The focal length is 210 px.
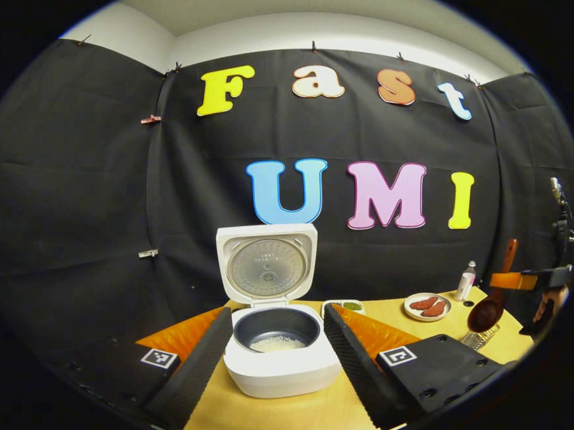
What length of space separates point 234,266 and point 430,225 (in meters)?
0.799

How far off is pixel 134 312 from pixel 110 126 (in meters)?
0.961

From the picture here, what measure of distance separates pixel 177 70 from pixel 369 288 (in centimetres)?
171.2

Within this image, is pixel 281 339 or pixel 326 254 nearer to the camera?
pixel 281 339

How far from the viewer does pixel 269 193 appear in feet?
2.829

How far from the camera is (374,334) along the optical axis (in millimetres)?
92

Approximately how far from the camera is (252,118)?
0.830 meters

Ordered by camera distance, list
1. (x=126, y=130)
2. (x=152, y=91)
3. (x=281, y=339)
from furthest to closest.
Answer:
(x=152, y=91)
(x=126, y=130)
(x=281, y=339)

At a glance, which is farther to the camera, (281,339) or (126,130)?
(126,130)

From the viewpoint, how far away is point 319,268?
33.86 inches

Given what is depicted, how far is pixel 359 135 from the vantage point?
783mm

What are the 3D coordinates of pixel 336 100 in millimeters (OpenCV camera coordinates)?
(230, -578, 775)

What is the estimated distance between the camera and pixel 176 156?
2.820 feet

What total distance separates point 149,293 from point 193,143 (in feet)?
2.831

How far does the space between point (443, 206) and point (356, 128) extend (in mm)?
540

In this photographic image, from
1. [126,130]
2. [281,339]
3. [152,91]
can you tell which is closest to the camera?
[281,339]

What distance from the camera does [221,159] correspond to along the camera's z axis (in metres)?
0.866

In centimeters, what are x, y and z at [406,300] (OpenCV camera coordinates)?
(49.9, 39.4, 68.2)

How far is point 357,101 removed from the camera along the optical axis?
0.756 meters

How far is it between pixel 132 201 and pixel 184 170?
11.63 inches

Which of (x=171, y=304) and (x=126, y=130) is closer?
(x=126, y=130)

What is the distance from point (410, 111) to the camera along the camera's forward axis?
72.1cm

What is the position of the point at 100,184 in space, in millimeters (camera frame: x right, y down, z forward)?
(-740, -143, 573)
